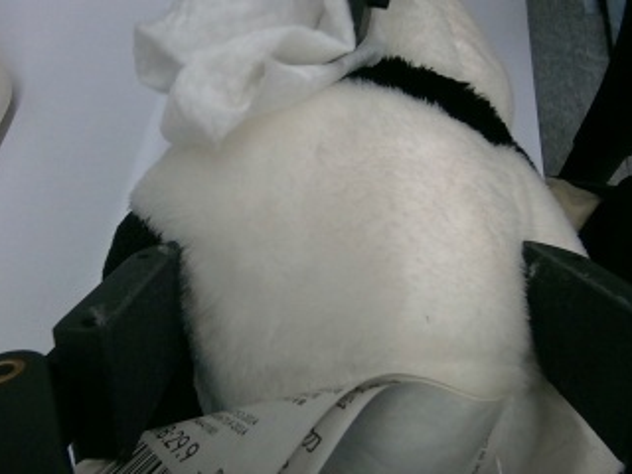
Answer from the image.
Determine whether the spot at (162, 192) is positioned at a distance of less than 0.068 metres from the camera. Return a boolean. false
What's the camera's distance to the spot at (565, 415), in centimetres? approximately 8.4 centimetres
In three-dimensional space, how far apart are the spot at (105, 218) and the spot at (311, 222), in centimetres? approximately 18.2 centimetres
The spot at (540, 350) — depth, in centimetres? approximately 8.5 centimetres
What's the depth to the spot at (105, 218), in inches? approximately 9.1 inches
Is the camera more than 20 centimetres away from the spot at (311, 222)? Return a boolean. false
